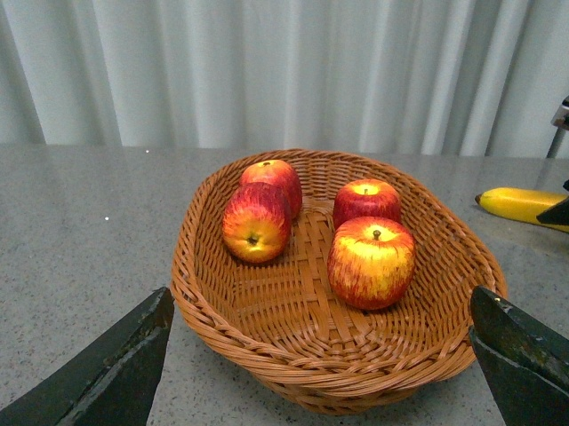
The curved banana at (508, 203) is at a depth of 44.4 cm.
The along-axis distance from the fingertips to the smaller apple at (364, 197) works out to 22.1 cm.
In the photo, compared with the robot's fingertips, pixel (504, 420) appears lower.
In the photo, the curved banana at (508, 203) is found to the right of the gripper.
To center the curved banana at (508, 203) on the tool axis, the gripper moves 27.5 cm to the right and 13.7 cm down.
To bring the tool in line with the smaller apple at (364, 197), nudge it right.
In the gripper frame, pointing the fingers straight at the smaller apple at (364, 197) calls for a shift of 6.7 cm to the right and 8.1 cm down.
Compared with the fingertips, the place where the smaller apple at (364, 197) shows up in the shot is higher.
